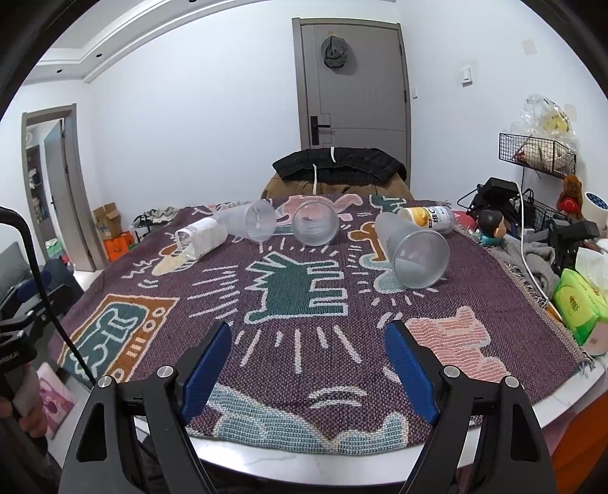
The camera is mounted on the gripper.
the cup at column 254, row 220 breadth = 73 mm
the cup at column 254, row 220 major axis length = 112 mm
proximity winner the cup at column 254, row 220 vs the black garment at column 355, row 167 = the cup
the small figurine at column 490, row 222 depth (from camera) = 359 mm
